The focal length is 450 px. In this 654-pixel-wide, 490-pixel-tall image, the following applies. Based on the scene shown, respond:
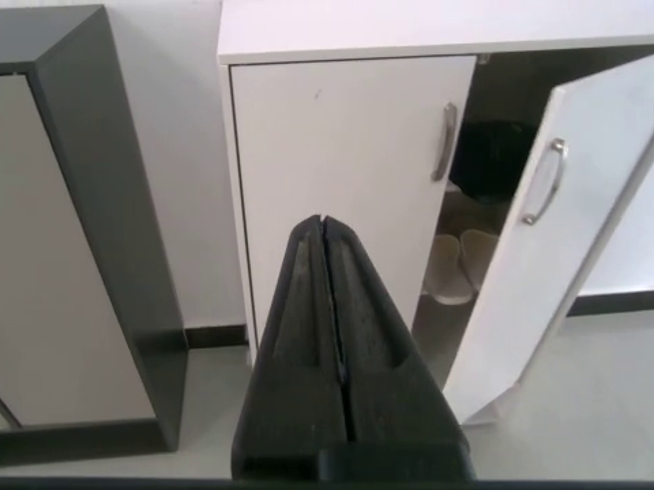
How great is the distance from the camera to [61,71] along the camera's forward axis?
18.10 inches

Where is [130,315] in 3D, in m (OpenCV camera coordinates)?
(-0.297, 0.106, 0.645)

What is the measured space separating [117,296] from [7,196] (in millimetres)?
191

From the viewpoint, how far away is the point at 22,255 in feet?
1.711

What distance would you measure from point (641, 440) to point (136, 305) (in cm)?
102.5

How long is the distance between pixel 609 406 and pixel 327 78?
3.178 ft

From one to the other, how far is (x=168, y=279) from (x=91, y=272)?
0.327 metres

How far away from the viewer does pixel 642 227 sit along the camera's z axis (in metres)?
1.040

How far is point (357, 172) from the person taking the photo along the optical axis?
0.527m

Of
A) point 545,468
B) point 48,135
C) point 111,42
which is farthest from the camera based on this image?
point 545,468

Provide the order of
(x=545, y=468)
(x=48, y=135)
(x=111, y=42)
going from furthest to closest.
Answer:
(x=545, y=468)
(x=111, y=42)
(x=48, y=135)

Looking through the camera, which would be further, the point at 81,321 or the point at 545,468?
the point at 545,468

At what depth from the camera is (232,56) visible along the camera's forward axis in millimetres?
423

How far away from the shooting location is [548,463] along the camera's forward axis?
0.908 m

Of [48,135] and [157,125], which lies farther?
[157,125]

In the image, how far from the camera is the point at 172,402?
859mm

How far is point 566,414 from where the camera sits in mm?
982

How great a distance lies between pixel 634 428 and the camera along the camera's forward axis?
97.4cm

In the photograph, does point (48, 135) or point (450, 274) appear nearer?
point (48, 135)

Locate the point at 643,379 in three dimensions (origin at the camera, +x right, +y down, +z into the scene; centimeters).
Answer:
(70.7, 30.2, 105.4)

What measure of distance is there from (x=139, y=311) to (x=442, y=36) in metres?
0.571

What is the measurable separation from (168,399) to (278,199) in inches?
20.46

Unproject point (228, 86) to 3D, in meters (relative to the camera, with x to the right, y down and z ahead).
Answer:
(-0.098, -0.157, 0.436)
